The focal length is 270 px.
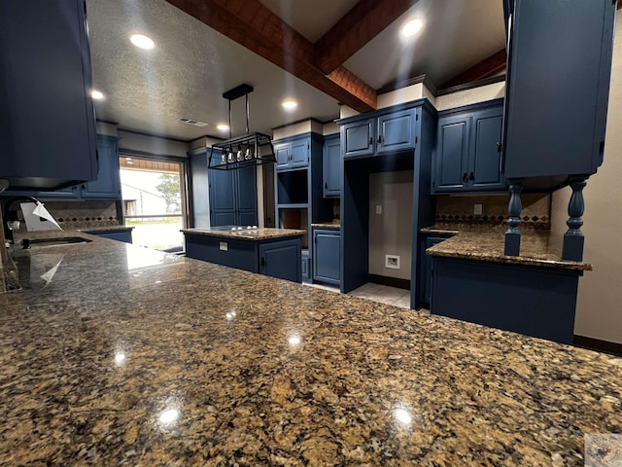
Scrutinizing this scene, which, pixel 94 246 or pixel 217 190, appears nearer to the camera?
pixel 94 246

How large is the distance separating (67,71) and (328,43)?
190 centimetres

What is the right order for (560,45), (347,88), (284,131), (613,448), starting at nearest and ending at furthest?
(613,448), (560,45), (347,88), (284,131)

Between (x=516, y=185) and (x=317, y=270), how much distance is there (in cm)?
280

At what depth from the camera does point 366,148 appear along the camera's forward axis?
3141mm

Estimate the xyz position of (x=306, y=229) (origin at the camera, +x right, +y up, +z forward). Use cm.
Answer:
(-8, 8, 487)

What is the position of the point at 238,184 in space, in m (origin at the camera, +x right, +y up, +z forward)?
(-1.42, 0.96, 5.25)

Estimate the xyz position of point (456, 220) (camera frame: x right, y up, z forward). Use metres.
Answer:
(1.77, 0.16, 3.25)

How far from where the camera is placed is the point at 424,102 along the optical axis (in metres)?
2.72

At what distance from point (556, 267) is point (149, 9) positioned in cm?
296

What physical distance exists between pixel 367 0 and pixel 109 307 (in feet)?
7.58

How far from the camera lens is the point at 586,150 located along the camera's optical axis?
131cm

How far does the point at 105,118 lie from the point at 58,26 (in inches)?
150

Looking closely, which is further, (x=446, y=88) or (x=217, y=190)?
(x=217, y=190)

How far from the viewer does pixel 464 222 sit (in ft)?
10.5

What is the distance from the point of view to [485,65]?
278 centimetres

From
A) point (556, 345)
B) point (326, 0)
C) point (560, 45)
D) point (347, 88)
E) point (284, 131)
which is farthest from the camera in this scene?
point (284, 131)

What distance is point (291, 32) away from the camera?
6.63 feet

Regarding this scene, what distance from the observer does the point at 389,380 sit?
0.42m

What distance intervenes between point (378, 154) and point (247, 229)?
1888 mm

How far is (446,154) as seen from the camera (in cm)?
297

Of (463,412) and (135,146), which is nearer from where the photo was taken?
(463,412)

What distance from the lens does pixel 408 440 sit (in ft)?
1.03
